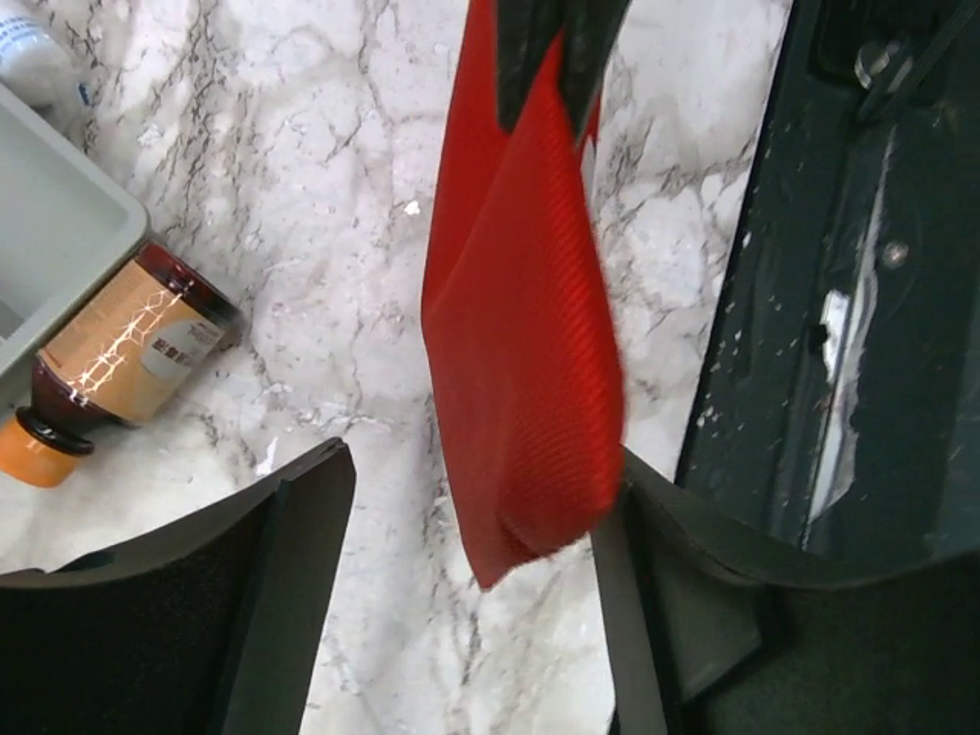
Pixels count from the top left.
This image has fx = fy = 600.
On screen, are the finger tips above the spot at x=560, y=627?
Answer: Yes.
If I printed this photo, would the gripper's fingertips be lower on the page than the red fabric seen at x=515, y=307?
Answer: Yes.
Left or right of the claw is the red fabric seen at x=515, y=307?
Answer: I'd say right.
